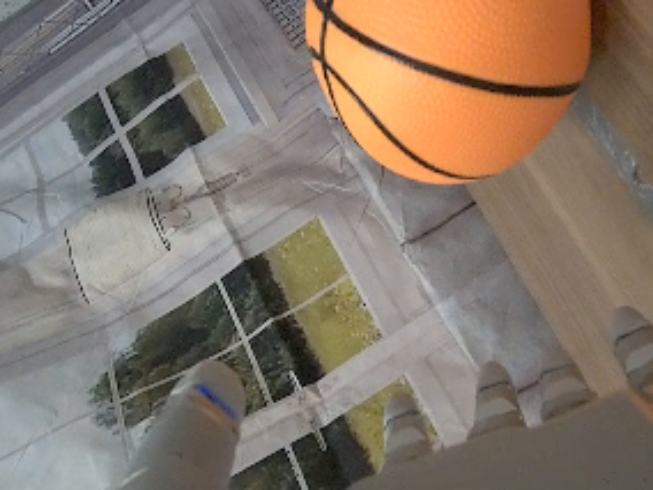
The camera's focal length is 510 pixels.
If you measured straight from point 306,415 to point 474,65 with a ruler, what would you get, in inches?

Approximately 14.9in

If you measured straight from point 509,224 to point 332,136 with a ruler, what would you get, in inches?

Approximately 10.5in

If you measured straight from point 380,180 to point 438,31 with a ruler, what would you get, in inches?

Approximately 16.2in

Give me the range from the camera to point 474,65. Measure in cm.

Approximately 18.0cm

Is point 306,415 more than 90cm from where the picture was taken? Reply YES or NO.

NO

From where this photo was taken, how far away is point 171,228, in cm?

Approximately 63.4cm

